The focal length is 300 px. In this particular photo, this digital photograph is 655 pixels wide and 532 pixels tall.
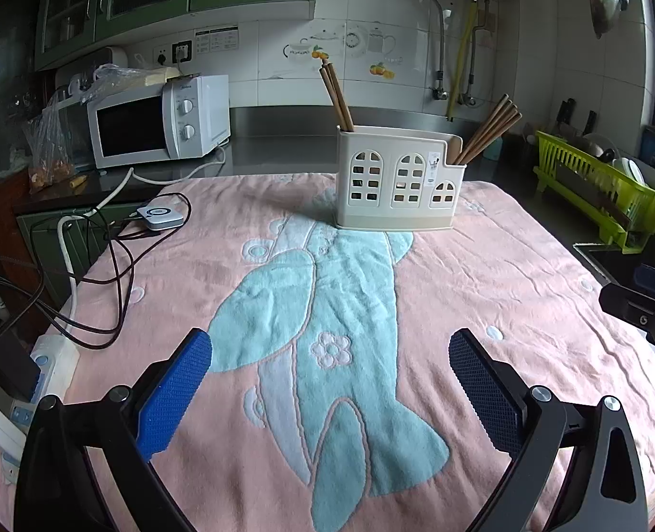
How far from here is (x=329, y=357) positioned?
254mm

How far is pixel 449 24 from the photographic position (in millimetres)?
804

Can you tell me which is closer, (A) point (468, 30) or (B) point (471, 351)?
(B) point (471, 351)

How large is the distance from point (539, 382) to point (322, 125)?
3.554 ft

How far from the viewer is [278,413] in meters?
0.206

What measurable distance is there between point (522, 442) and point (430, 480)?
0.150m

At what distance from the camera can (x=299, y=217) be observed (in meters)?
0.458

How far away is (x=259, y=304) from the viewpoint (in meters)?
0.300

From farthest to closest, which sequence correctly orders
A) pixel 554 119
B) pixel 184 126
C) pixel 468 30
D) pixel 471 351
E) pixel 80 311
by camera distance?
1. pixel 554 119
2. pixel 468 30
3. pixel 184 126
4. pixel 80 311
5. pixel 471 351

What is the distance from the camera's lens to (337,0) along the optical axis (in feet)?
2.495

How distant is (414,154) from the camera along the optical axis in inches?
14.43

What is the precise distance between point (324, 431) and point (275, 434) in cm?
3.6

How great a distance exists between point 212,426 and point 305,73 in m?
1.130

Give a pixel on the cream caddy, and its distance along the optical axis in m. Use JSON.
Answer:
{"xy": [399, 180], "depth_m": 0.389}

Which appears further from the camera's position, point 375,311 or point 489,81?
point 489,81

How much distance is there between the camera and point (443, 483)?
0.156m

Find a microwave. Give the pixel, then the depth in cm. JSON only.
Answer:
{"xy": [160, 122], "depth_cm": 67.9}

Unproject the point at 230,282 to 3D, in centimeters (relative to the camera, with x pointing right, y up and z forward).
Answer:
(-11.0, -2.0, 32.5)

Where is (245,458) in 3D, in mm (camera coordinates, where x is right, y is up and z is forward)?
(-58, -138, 171)
